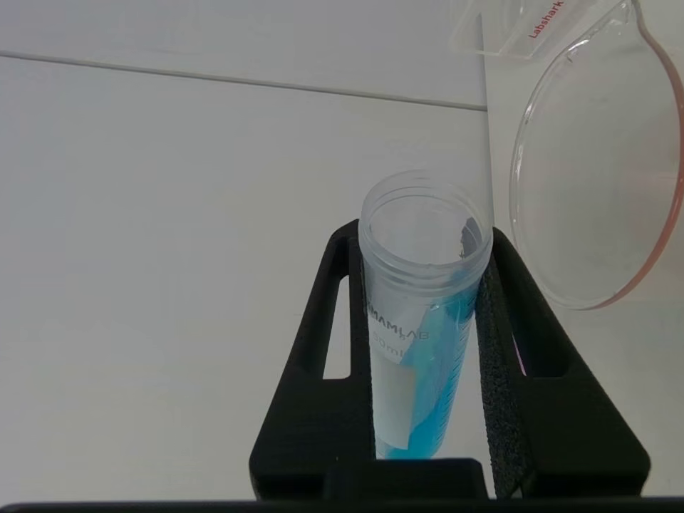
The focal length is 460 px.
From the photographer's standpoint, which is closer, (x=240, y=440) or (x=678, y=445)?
(x=678, y=445)

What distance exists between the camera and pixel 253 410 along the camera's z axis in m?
0.361

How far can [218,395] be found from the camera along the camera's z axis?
0.361m

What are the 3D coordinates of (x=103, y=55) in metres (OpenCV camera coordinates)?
(-0.202, -0.171, 0.405)

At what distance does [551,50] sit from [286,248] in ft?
0.849

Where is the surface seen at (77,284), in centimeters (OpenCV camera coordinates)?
(-20.0, 2.1, 36.5)

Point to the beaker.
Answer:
[598,164]

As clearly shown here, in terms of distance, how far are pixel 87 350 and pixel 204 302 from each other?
89 mm

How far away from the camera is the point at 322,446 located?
0.226 feet

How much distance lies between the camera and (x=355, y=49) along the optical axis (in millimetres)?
435

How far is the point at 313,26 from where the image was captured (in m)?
0.433

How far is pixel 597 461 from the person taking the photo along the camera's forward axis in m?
0.061

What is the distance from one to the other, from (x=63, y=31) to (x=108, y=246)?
195 millimetres

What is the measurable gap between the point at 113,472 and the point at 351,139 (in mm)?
321

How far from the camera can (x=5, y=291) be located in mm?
360

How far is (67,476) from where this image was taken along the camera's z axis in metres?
0.337

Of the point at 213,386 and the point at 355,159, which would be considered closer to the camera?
the point at 213,386

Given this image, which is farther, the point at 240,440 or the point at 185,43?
the point at 185,43
